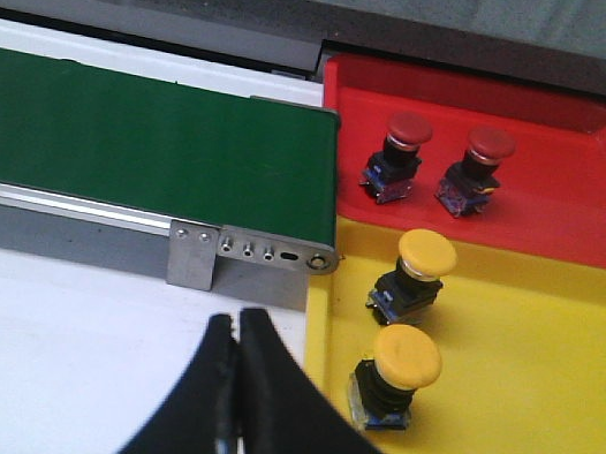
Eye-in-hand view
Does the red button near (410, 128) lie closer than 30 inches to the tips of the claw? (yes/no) yes
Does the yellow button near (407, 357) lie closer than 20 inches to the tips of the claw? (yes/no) yes
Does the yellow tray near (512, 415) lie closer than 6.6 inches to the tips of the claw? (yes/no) no
